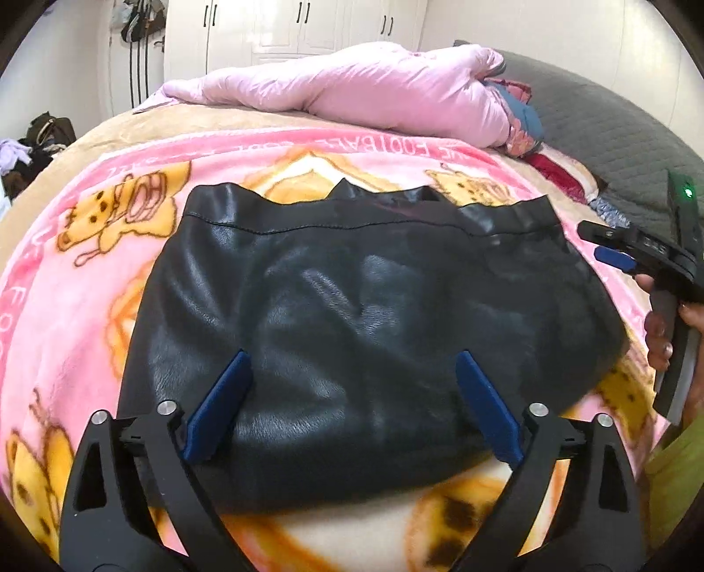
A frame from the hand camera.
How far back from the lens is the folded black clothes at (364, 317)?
149 mm

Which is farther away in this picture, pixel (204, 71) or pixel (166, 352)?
pixel (204, 71)

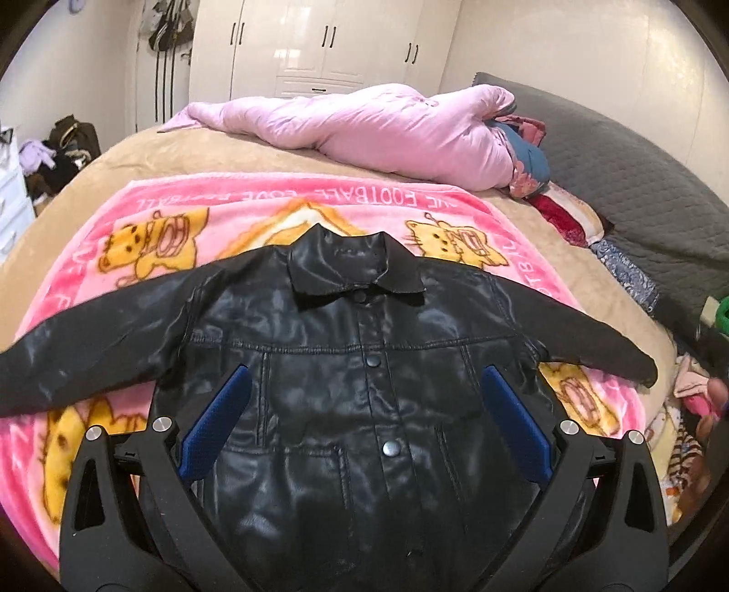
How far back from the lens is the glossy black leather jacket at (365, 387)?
285 mm

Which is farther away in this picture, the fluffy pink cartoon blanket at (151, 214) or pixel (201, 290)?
the fluffy pink cartoon blanket at (151, 214)

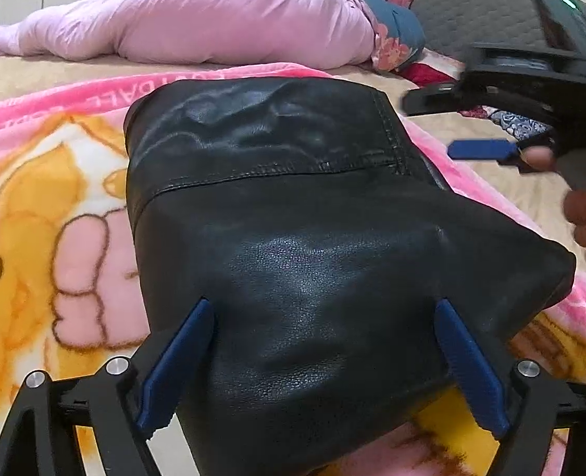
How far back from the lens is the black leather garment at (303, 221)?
149 mm

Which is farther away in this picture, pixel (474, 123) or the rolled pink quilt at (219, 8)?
pixel (474, 123)

